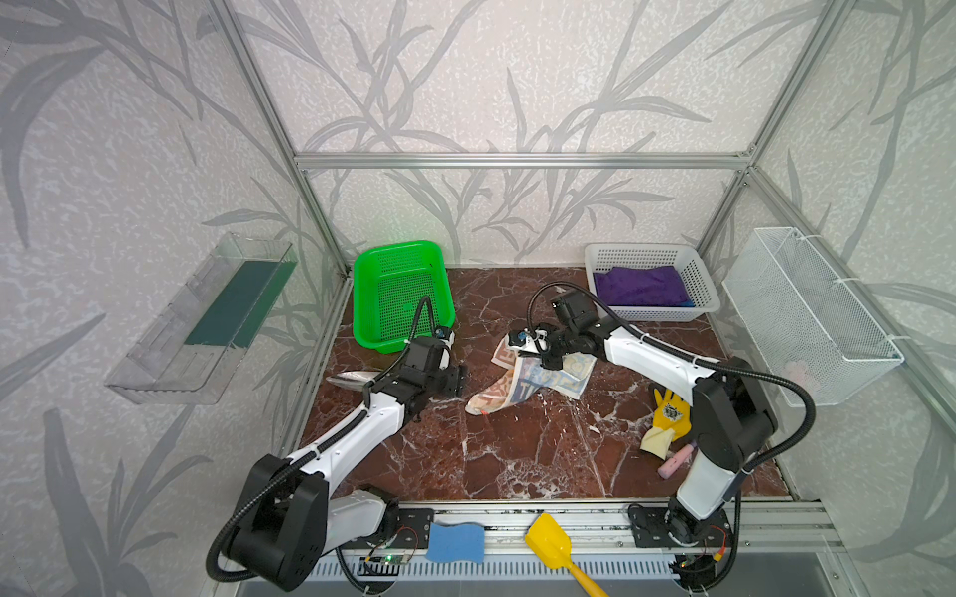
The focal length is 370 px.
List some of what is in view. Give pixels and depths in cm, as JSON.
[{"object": "purple towel", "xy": [659, 284], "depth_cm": 115.2}, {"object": "blue sponge", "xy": [448, 540], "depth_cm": 71.3}, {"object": "yellow plastic shovel", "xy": [547, 540], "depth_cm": 72.9}, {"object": "white plastic basket", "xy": [684, 256], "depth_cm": 117.1}, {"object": "pale yellow cloth piece", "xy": [657, 441], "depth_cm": 84.6}]
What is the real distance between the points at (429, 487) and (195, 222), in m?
0.706
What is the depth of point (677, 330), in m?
1.083
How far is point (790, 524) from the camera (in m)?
0.770
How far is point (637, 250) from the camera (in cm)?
116.9
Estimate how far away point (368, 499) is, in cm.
62.4
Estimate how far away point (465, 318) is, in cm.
110.5
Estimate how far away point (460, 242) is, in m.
1.212
